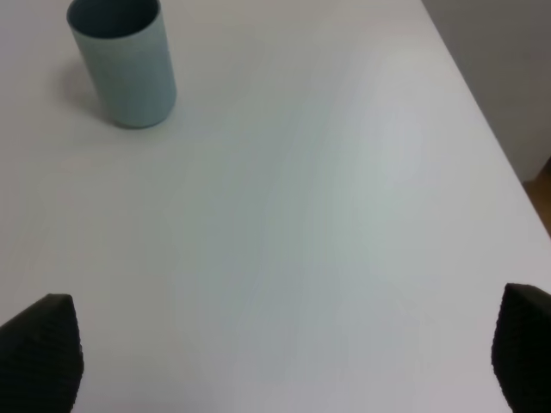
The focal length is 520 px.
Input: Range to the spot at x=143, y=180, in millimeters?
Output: ~437mm
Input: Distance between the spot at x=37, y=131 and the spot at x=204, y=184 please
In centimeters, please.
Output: ~15.9cm
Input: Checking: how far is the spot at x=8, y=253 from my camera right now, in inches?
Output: ~15.2in
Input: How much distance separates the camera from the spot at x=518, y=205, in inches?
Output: ~17.3in
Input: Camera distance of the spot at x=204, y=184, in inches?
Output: ~17.2in
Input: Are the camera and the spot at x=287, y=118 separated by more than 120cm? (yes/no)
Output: no
